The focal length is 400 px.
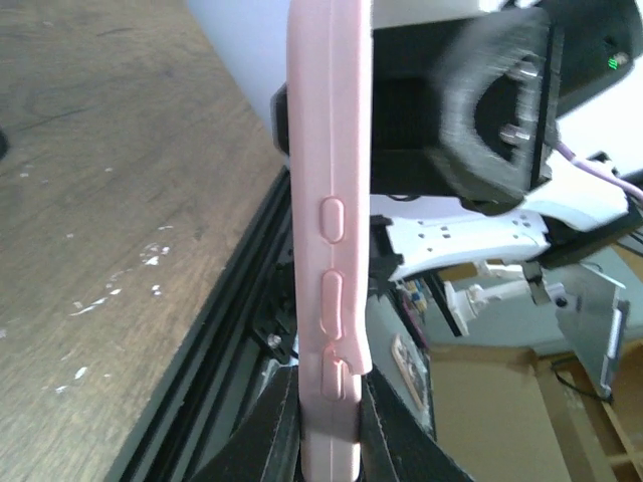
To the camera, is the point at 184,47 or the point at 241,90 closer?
the point at 184,47

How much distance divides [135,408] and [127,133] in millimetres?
247

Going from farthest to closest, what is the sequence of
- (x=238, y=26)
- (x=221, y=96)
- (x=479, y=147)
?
(x=238, y=26)
(x=221, y=96)
(x=479, y=147)

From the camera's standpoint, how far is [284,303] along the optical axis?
471 mm

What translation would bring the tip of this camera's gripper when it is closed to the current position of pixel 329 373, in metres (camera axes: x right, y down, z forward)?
(0.000, -0.009, -0.017)

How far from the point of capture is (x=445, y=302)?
4.586ft

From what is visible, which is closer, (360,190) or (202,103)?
(360,190)

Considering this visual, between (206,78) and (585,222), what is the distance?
1.653ft

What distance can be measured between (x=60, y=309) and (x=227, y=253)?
0.196 meters

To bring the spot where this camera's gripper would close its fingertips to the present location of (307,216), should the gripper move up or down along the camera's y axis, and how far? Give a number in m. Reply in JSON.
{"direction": "up", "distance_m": 0.040}

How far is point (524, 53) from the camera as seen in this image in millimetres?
128

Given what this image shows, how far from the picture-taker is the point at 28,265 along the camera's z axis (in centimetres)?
25.0

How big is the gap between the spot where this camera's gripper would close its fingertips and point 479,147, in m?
0.078

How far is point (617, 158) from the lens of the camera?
0.663 m

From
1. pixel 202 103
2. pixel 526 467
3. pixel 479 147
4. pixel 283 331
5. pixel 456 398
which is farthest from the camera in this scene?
pixel 456 398

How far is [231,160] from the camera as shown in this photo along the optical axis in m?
0.520

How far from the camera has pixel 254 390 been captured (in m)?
0.389

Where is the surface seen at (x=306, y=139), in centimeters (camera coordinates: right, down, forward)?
(-0.3, -1.7, 6.5)

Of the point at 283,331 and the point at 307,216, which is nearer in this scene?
the point at 307,216

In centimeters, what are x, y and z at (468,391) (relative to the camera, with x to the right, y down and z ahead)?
(117.6, 120.6, 321.6)

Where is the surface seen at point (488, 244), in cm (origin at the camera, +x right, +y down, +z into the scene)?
(18.5, 0.0, 44.6)

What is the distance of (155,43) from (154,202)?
0.743 ft

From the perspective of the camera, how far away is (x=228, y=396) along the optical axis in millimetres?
358

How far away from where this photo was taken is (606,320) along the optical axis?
2.218 ft

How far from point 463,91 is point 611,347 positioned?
73.8 centimetres

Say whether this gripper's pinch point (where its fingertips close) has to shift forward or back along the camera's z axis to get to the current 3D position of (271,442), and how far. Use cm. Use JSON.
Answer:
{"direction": "back", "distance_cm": 2.9}

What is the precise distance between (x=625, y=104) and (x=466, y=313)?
939 mm
